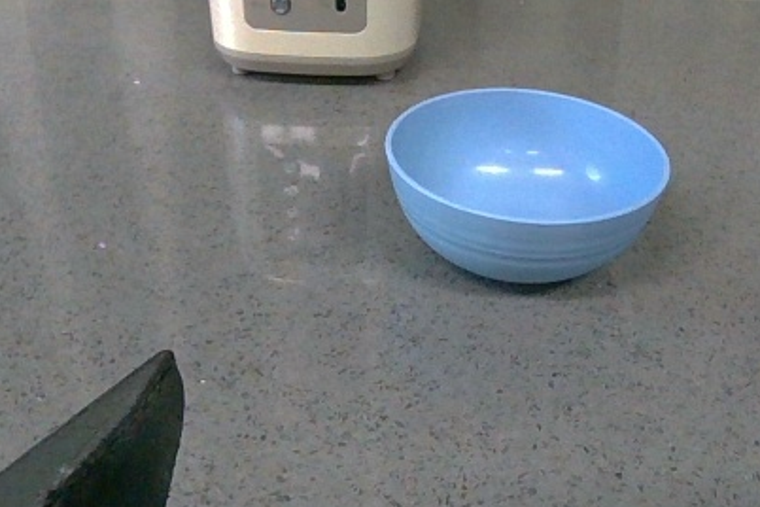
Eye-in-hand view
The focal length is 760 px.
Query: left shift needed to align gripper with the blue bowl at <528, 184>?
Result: no
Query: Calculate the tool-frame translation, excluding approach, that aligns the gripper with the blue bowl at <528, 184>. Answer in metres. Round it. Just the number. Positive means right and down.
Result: [0.05, 0.13]
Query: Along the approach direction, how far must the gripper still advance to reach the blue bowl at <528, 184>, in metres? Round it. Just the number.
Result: 0.30
